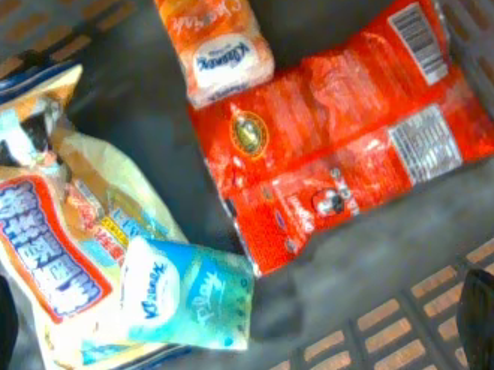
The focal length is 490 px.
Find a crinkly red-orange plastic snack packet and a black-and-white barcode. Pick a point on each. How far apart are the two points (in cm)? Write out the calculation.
Crinkly red-orange plastic snack packet: pixel (367, 120), depth ≈ 27.7 cm
Black-and-white barcode: pixel (407, 21), depth ≈ 28.1 cm
Difference in the image plane ≈ 6.2 cm
Depth difference = 28.1 − 27.7 = 0.4 cm
Straight-line distance = √(difference in the image plane² + depth difference²) = √(6.2² + 0.4²) = 6.2 cm
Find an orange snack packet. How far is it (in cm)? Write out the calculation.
Position in the image: (225, 53)
Edge pixels: (175, 50), (254, 18)
Span in pixels = √((254 − 175)² + (50 − 18)²) = 85 px
Real span ≈ 4.9 cm
Depth = focal length × real span ÷ span in pixels = 490 × 4.9 ÷ 85 = 28.2 cm
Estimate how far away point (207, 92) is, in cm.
28.1
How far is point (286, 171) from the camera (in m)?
0.280
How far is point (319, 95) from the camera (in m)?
0.282
